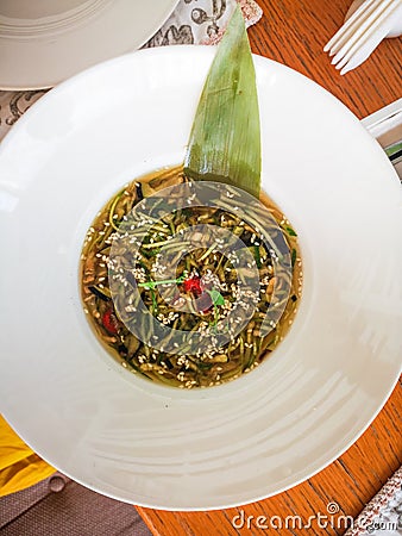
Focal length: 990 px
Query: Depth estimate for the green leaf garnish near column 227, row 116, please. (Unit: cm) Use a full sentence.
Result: In camera coordinates, the green leaf garnish near column 227, row 116 has a depth of 61.6 cm.
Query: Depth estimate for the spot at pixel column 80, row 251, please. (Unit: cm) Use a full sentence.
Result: In camera coordinates, the spot at pixel column 80, row 251 has a depth of 64.1 cm.
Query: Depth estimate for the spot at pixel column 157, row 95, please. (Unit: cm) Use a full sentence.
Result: In camera coordinates, the spot at pixel column 157, row 95 has a depth of 60.5 cm.
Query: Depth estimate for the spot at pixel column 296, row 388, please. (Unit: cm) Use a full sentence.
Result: In camera coordinates, the spot at pixel column 296, row 388 has a depth of 60.5 cm.
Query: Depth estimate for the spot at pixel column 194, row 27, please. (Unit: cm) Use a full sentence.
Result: In camera coordinates, the spot at pixel column 194, row 27 has a depth of 66.0 cm.
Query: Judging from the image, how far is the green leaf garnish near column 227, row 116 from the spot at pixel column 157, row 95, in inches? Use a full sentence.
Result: Measured point to point, the green leaf garnish near column 227, row 116 and the spot at pixel column 157, row 95 are 1.8 in apart.
